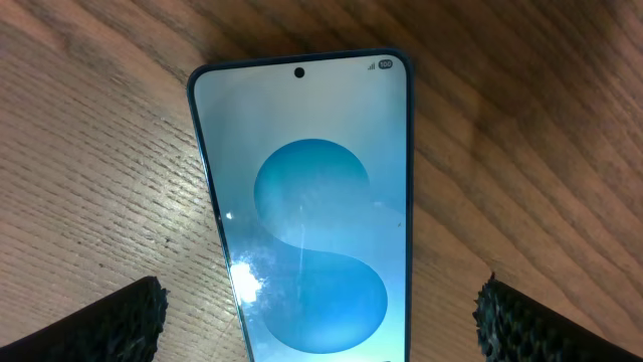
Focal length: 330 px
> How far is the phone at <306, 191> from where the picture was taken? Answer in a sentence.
Relative to the camera, the phone at <306, 191> sits at a depth of 5 in.
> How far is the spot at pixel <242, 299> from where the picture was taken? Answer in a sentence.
Relative to the camera, the spot at pixel <242, 299> sits at a depth of 6 in.
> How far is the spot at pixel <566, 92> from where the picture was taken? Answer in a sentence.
Relative to the camera, the spot at pixel <566, 92> sits at a depth of 5 in.
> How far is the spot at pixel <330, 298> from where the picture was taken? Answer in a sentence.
Relative to the camera, the spot at pixel <330, 298> sits at a depth of 6 in.
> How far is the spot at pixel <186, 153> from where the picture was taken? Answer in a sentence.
Relative to the camera, the spot at pixel <186, 153> sits at a depth of 5 in.
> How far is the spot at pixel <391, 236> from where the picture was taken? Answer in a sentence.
Relative to the camera, the spot at pixel <391, 236> sits at a depth of 5 in.
